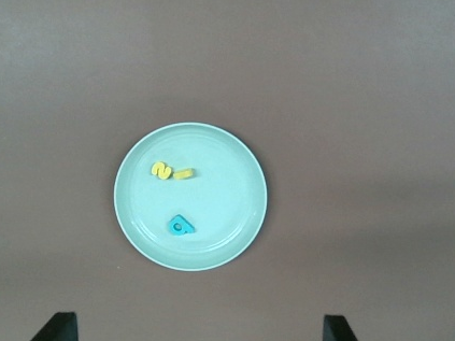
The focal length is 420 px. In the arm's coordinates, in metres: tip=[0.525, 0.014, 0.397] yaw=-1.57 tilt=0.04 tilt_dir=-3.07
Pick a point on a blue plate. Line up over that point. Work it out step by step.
Blue plate: at (223, 200)
Where the gripper would land: (219, 170)
Error right in the picture ≈ 0.004 m
Error up in the picture ≈ -0.041 m
Picture right, in the arm's axes = (cos(yaw), sin(yaw)) = (cos(-1.57), sin(-1.57)) = (0.001, -1.000)
Picture up, in the arm's axes = (-sin(yaw), cos(yaw)) = (1.000, 0.001)
Move = error right × picture right + error up × picture up = 0.004 × (0.001, -1.000) + (-0.041) × (1.000, 0.001) = (-0.041, -0.004) m
New position = tip + move = (0.525, 0.014) + (-0.041, -0.004) = (0.484, 0.010) m
Distance to move = √((-0.041)² + (-0.004)²) = 0.041 m
Lined up before the move (within 0.02 m)? 0.041 ≥ 0.02, so no
